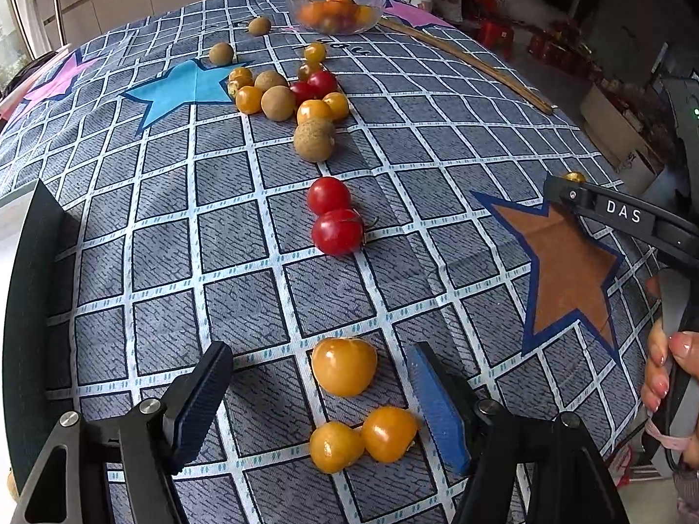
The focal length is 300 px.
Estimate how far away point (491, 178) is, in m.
0.18
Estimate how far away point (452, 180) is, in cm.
17.5
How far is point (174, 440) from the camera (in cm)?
6.3
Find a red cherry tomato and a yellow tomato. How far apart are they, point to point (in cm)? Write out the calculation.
Red cherry tomato: pixel (336, 233), depth ≈ 13.3 cm
Yellow tomato: pixel (388, 427), depth ≈ 9.5 cm
Gap in the image plane ≈ 7.4 cm
Depth gap = 13.3 - 9.5 = 3.8 cm
Straight-line distance = √(gap in the image plane² + depth gap²) = √(7.4² + 3.8²) = 8.3 cm
